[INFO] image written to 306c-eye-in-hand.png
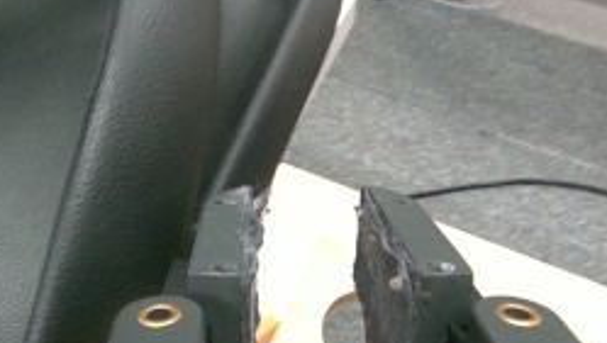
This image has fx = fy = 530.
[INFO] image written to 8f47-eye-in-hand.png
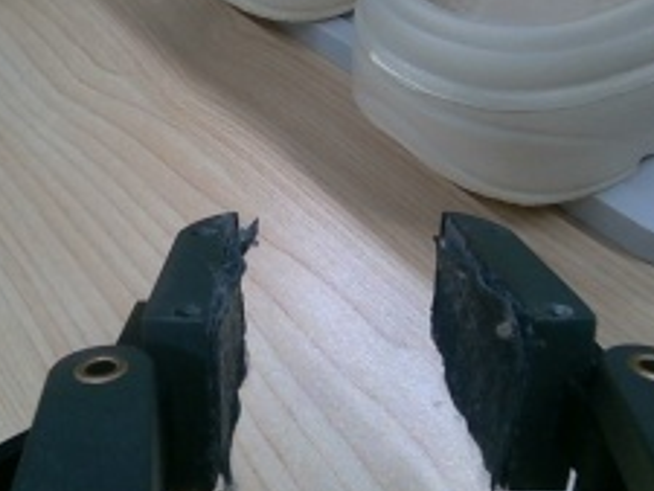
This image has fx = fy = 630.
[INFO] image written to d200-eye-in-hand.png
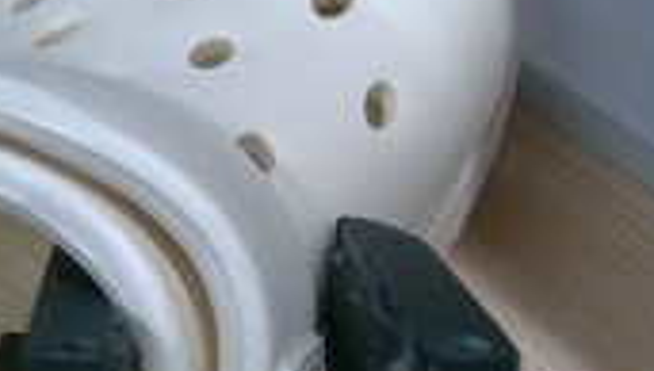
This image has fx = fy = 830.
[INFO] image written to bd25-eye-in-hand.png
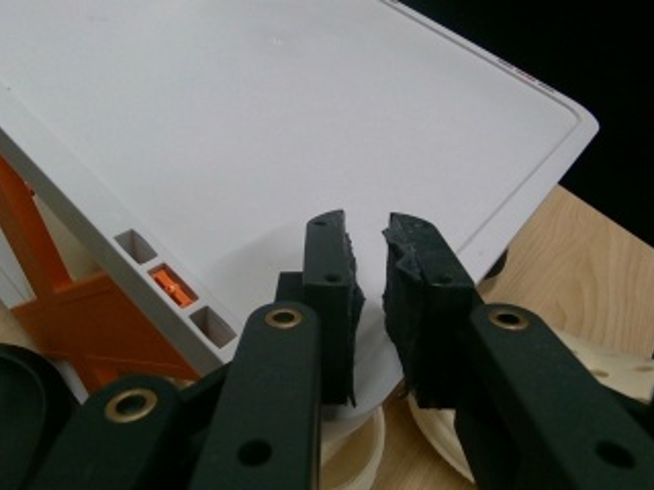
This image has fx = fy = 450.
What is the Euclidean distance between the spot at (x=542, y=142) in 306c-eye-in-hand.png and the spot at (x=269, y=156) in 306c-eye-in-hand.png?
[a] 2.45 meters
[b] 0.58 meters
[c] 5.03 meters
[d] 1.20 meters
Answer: [d]
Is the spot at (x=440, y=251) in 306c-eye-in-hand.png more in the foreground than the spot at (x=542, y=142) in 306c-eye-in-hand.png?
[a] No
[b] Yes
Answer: [b]
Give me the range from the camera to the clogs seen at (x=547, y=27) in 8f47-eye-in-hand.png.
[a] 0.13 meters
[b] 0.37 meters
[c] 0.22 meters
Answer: [a]
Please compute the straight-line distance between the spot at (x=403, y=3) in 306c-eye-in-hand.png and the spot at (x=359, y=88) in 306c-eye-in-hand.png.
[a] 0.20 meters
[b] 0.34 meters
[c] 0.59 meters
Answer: [b]
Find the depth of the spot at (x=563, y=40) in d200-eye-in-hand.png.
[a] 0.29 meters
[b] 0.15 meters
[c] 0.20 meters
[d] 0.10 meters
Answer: [c]
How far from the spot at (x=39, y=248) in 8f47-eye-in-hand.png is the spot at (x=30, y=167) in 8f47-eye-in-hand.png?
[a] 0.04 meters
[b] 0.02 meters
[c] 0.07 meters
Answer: [a]
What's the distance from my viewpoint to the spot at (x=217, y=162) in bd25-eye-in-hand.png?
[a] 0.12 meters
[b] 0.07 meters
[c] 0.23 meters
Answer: [a]
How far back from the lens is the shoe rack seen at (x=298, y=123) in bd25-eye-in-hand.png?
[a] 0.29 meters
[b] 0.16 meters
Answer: [b]
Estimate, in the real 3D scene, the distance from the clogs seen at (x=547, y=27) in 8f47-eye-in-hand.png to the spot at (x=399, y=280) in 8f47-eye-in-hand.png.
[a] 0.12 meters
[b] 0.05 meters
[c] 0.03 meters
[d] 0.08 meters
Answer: [d]
